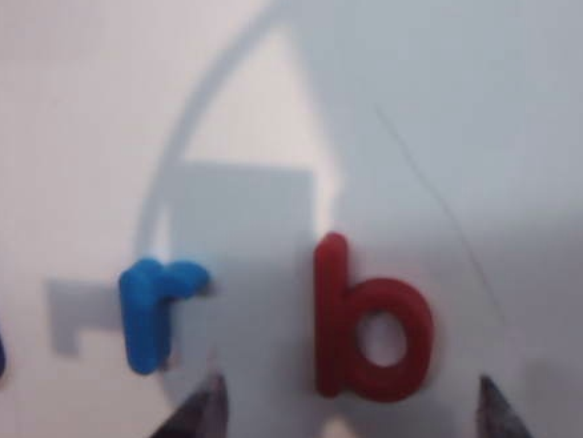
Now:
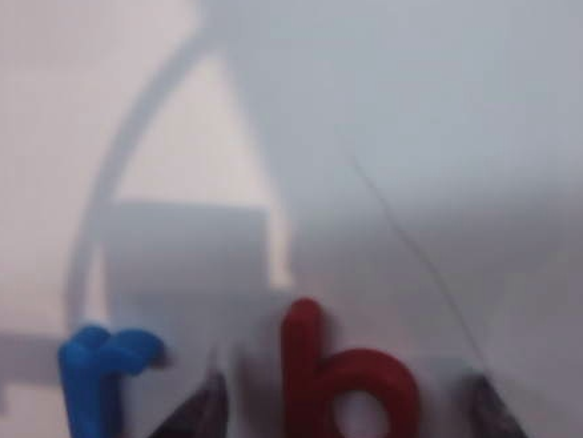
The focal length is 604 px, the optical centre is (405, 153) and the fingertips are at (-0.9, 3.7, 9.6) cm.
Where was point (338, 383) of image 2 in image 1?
[362, 306]
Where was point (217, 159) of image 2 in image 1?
[273, 115]
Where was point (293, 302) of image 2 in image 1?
[324, 236]
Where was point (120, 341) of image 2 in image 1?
[174, 269]
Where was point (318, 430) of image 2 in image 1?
[344, 350]
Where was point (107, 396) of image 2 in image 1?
[159, 319]
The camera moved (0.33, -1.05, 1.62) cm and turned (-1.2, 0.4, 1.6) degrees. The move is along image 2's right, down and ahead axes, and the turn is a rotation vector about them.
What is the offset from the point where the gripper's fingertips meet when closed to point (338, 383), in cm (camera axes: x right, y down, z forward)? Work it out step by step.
Match in image 1: (362, 306)
Lens distortion: small
Without the rotation = (362, 306) rotated by (1.2, -0.4, -1.6) degrees = (362, 294)
Shift in y = 294 - 383 = -89 px
Pixels from centre = 294 - 153 = 141 px
Depth = (focal length * move down - pixels from centre * move ahead) / shift = (604 * (-1.05) - 141 * 1.62) / (-89) = (-634.2 - 228.42) / (-89) = -862.62 / (-89) = 9.7 cm
Right of the camera = (x - centre x) * depth / focal length = (338 - 405) * 9.7 / 604 = -1.1 cm
Down from the camera = (y - centre y) * depth / focal length = (383 - 153) * 9.7 / 604 = 3.7 cm
Offset = (right, down, depth) - fingertips = (-1.1, 3.7, 9.7) - (-0.9, 3.7, 9.6) = (-0.2, 0.0, 0.1) cm
Between the fingers? yes
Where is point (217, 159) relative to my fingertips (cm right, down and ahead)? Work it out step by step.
Match in image 1: (273, 115)
Lens distortion: small
Without the rotation = (273, 115) rotated by (1.2, -0.4, -1.6) degrees = (267, 106)
Shift in y = 106 - 159 = -53 px
Pixels from centre = 106 - 153 = -47 px
Depth = (focal length * move down - pixels from centre * move ahead) / shift = (604 * (-1.05) - (-47) * 1.62) / (-53) = (-634.2 - (-76.14)) / (-53) = -558.06 / (-53) = 10.5 cm
Right of the camera = (x - centre x) * depth / focal length = (217 - 405) * 10.5 / 604 = -3.3 cm
Down from the camera = (y - centre y) * depth / focal length = (159 - 153) * 10.5 / 604 = 0.1 cm
Offset = (right, down, depth) - fingertips = (-3.3, 0.1, 10.5) - (-0.9, 3.7, 9.6) = (-2.4, -3.6, 0.9) cm
Between the fingers? no
